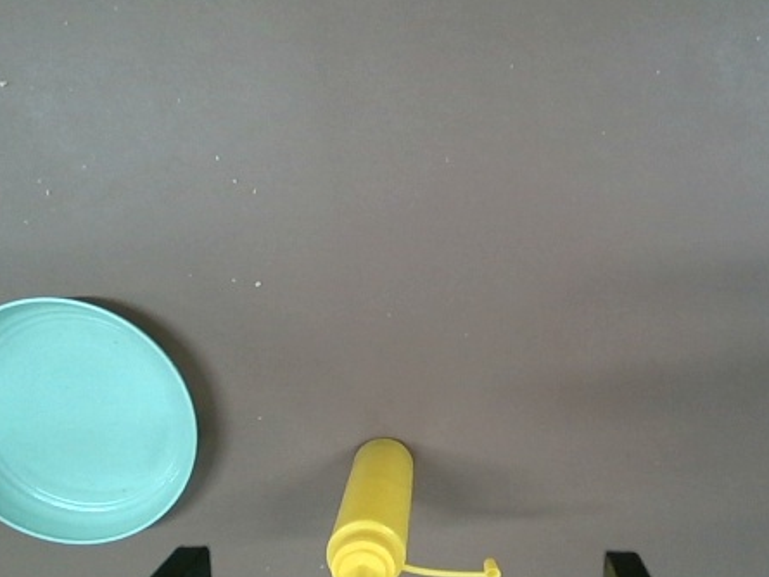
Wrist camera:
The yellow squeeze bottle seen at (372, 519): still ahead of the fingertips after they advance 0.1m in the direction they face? yes
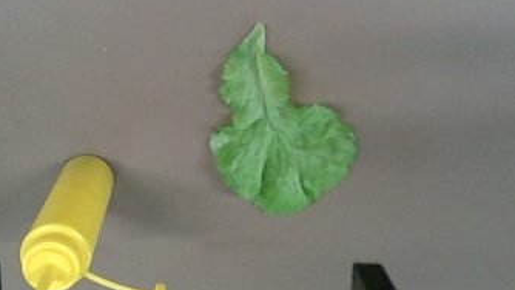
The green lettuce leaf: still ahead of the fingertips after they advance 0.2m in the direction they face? yes
